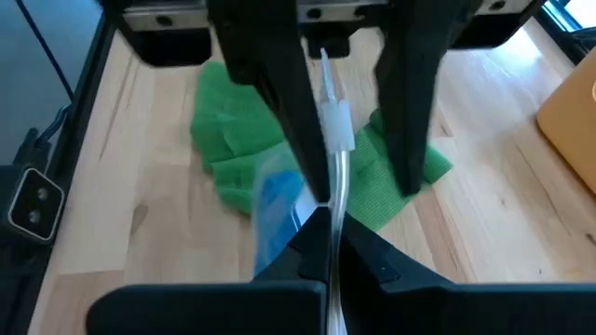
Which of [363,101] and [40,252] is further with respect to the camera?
[363,101]

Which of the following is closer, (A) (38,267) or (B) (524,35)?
(A) (38,267)

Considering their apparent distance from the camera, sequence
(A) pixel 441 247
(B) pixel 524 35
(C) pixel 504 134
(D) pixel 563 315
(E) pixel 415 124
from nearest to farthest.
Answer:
(D) pixel 563 315, (E) pixel 415 124, (A) pixel 441 247, (C) pixel 504 134, (B) pixel 524 35

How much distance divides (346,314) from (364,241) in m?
0.022

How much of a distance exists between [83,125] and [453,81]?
456mm

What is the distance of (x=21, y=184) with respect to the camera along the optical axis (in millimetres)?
197

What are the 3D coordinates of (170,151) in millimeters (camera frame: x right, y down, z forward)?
(-127, -16, 287)

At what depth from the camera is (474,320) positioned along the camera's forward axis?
0.118 ft

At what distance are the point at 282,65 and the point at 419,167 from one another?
5.3 centimetres

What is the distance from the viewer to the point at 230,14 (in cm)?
9.4

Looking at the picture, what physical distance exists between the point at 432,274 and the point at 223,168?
23.0 cm

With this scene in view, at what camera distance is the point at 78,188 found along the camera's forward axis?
0.828 feet

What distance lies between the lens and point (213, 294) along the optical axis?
3.5cm

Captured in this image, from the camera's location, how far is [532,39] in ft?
1.756

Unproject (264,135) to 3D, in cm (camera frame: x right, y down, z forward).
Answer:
(-4.0, -3.3, 30.1)

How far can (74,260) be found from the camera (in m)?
0.224

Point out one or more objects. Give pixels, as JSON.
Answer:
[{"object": "blue bandage", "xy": [275, 209]}]

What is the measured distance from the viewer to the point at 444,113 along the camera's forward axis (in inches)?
15.26
